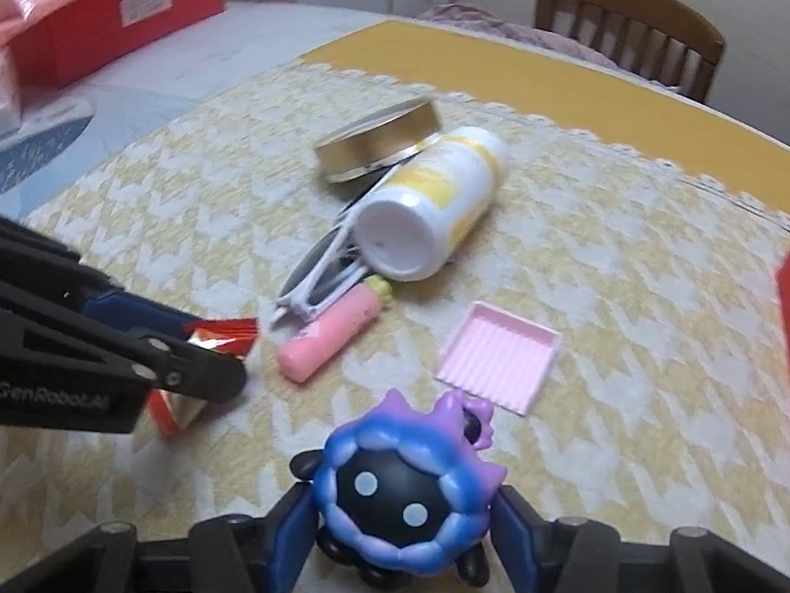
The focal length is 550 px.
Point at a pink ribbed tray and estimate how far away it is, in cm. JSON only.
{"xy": [498, 355], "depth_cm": 23.4}
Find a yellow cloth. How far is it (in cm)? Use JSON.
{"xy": [662, 125], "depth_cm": 40.8}
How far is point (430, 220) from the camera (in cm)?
22.0
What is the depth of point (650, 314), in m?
0.259
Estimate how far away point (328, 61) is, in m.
0.458
